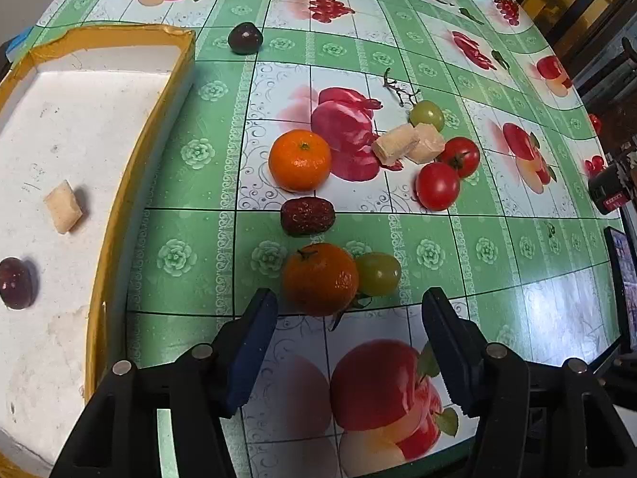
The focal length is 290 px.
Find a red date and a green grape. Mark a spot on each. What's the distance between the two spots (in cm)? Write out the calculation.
Red date: at (307, 217), depth ≈ 15.2 cm
Green grape: at (378, 274), depth ≈ 14.6 cm
Difference across the image ≈ 4.6 cm
Depth difference = 15.2 - 14.6 = 0.6 cm
Total distance = sqrt(difference across the image^2 + depth difference^2) = sqrt(4.6^2 + 0.6^2) = 4.6 cm
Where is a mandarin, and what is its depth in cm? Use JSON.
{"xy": [321, 279], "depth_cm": 12.5}
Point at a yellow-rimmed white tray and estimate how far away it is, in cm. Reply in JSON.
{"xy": [139, 143], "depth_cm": 10.7}
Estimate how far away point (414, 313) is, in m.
0.164
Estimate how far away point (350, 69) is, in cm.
23.7
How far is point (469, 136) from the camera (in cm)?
24.9
